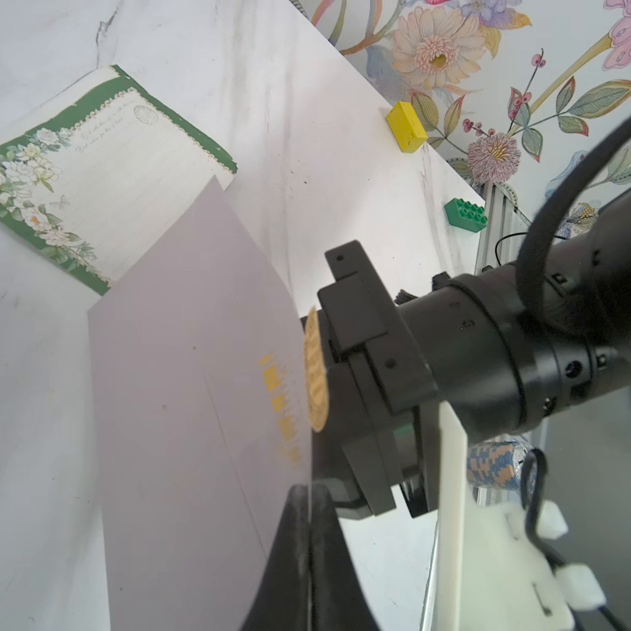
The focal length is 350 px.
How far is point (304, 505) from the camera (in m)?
0.09
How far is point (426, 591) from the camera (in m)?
0.29
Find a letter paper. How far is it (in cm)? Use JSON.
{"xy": [97, 180], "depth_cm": 26.9}
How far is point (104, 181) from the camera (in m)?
0.27
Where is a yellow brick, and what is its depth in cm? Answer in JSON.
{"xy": [405, 126], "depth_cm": 50.8}
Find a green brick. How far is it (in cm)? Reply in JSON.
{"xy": [465, 214], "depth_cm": 50.8}
